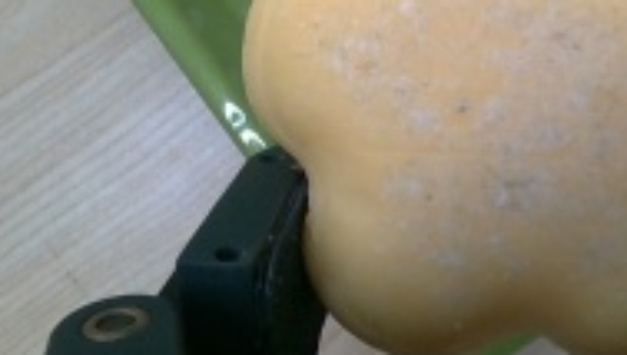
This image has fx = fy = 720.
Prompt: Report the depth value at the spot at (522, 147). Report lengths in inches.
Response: 2.9 in.

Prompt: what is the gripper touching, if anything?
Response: it looks like a pale orange, rounded object

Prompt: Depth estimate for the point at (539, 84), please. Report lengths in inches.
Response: 2.8 in.

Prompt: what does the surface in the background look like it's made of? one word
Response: wood

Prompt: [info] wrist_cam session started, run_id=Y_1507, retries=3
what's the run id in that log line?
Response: the run id is Y_1507.

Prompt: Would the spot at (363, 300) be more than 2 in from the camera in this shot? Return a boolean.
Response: True

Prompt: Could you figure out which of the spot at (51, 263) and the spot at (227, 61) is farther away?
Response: The spot at (51, 263).

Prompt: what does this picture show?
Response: a close-up of a pale orange, rounded object with whitish marks next to a black gripper part, with something shiny and green behind it and a light wood-look surface below.

